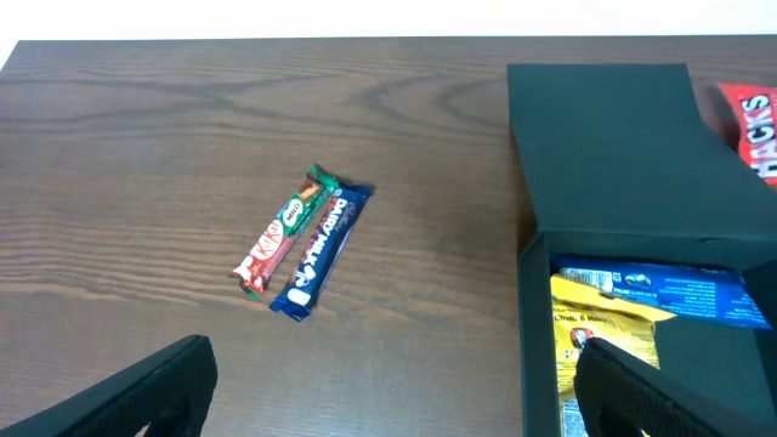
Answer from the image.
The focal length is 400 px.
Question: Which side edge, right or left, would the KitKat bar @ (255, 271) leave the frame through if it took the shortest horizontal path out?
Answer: left

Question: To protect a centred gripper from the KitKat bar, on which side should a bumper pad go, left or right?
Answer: left

